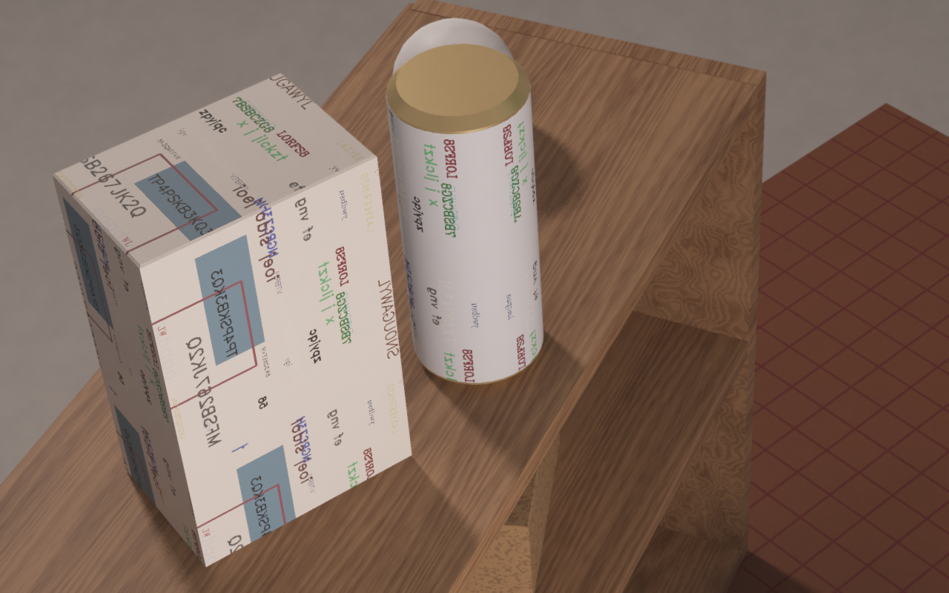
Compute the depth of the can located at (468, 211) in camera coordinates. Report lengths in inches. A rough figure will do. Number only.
30
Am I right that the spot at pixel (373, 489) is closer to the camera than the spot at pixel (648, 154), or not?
yes
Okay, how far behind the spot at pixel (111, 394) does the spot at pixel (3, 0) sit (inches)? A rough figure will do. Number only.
86
